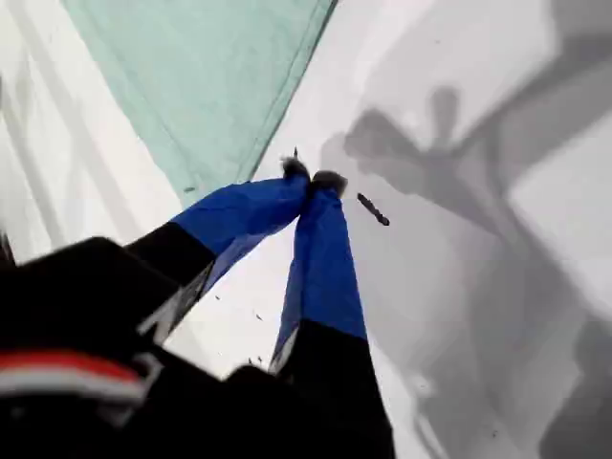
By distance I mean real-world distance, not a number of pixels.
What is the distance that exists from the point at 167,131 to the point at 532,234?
227 millimetres

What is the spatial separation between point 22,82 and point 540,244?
1.733ft

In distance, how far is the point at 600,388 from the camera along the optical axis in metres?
0.143

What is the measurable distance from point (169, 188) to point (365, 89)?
0.175 m

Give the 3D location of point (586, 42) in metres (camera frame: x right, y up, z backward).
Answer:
(0.077, 0.051, -0.128)

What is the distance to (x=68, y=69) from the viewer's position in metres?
0.399

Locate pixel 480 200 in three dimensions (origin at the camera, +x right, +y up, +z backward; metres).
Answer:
(0.060, 0.010, -0.159)

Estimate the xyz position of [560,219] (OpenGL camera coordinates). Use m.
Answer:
(0.077, 0.003, -0.142)

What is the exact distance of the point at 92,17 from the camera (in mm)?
344

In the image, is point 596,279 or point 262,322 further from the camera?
point 262,322

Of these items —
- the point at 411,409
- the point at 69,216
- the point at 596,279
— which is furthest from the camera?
the point at 69,216

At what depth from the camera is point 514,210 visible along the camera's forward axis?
151 mm

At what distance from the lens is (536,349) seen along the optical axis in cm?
15.5

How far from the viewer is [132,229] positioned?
37.1 centimetres

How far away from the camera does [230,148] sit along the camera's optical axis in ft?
0.827

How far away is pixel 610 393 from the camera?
14.1 cm

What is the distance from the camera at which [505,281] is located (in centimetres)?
15.8

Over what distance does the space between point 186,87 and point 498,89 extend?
0.596 feet

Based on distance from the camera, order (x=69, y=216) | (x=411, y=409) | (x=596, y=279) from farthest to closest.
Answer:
(x=69, y=216), (x=411, y=409), (x=596, y=279)

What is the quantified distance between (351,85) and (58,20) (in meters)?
0.321

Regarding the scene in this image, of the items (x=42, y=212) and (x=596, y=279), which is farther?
(x=42, y=212)

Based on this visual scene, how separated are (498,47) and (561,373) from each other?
0.104m

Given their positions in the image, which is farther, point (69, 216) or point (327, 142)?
point (69, 216)
